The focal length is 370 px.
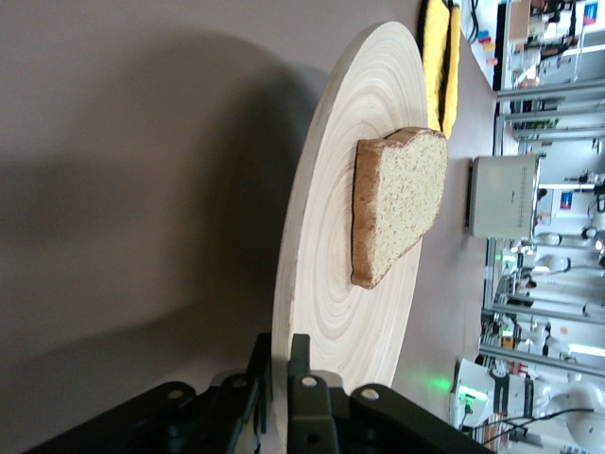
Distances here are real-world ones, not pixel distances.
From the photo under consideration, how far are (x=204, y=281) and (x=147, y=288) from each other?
3.8 centimetres

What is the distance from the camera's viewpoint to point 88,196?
156 mm

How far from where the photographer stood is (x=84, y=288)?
0.16m

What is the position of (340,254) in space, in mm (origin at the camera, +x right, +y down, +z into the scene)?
(25, 17, 260)

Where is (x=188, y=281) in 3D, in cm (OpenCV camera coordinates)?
(-6.6, 2.8, 20.6)

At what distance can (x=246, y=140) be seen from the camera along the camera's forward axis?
0.787 feet

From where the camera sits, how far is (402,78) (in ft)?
0.86

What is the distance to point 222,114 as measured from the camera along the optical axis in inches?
8.66

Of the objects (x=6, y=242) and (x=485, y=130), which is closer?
(x=6, y=242)

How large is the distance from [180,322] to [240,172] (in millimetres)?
98

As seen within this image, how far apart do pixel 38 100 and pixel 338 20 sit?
11.06 inches

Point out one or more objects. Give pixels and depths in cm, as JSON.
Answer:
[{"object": "plate", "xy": [331, 284], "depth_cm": 25.0}]

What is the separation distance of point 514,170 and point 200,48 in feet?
3.49

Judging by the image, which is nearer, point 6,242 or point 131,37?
point 6,242

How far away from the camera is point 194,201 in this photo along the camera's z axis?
0.674 feet

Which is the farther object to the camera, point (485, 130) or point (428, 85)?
point (485, 130)

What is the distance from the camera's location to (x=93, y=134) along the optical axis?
0.16 meters

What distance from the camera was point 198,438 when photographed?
86 mm
